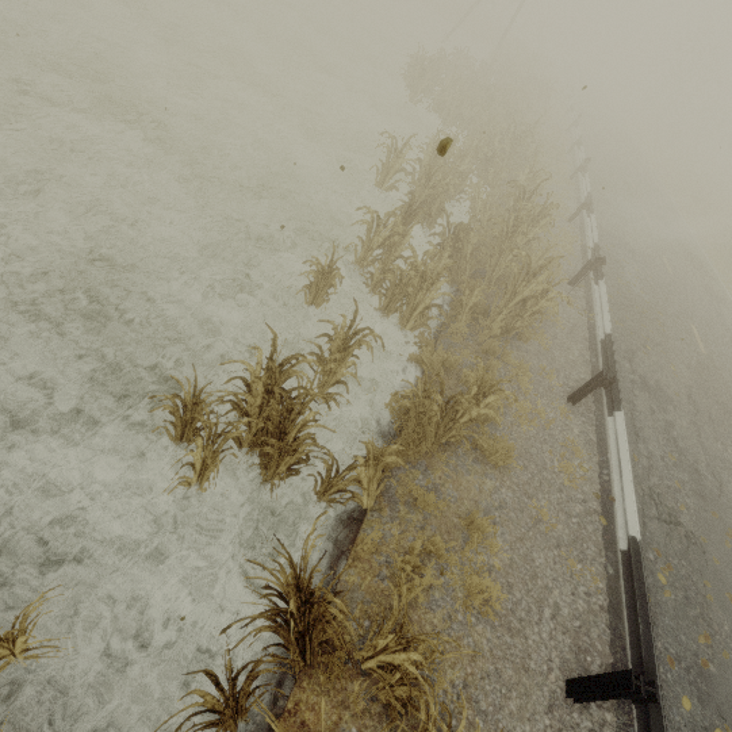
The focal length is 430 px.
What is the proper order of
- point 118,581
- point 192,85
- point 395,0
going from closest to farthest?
point 118,581 → point 192,85 → point 395,0

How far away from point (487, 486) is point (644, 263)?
534 inches

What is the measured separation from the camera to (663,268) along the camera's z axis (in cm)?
1613

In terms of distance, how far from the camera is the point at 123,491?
4909 mm

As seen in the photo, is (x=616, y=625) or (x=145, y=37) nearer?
(x=616, y=625)

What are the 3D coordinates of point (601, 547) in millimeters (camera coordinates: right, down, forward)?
(3539, 2707, 6653)

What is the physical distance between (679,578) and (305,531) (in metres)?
5.73

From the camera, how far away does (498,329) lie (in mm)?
8383

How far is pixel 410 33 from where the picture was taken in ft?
95.7

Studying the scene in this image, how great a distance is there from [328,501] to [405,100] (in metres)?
19.3

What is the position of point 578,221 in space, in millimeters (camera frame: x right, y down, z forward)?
(8117, -5553, 16282)

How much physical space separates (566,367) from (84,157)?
418 inches

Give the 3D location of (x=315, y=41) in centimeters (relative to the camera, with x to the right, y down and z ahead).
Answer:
(-227, -1481, 1899)

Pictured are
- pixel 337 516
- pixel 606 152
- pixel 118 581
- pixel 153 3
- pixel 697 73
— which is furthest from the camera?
pixel 697 73

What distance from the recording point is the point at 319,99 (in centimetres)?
1503

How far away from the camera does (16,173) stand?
7.08 metres

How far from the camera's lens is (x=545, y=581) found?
5.95 metres

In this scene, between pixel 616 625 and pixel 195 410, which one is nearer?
pixel 195 410

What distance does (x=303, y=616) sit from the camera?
144 inches

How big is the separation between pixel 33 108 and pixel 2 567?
341 inches

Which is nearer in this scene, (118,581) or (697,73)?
(118,581)
